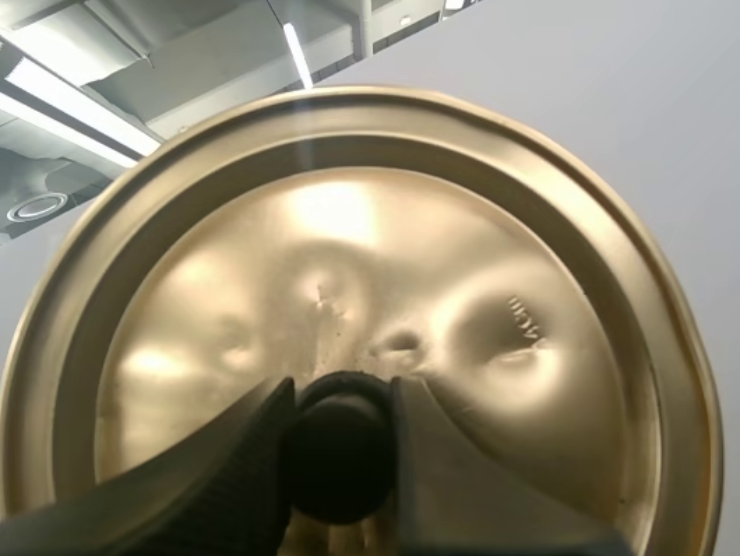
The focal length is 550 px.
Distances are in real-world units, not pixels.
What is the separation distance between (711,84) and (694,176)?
0.060 metres

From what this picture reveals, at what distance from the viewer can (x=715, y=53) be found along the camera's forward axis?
1.054ft

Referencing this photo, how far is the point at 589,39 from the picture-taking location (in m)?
0.331

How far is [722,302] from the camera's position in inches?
12.15

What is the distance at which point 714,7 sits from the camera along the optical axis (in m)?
0.324

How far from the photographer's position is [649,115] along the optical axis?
32.2 cm

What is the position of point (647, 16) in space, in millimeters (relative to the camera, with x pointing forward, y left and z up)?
(329, -175, 166)

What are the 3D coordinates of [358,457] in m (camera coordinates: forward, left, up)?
(0.110, 0.002, -0.036)

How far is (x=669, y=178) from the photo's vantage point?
31.8 cm

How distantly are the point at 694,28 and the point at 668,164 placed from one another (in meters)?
0.090

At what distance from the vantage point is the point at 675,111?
321 mm

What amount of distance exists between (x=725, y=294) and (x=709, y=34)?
0.163 m

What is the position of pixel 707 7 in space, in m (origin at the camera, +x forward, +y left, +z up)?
(0.325, -0.213, 0.171)

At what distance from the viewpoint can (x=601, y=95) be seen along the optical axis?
0.327 metres

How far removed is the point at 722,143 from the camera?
0.316 metres
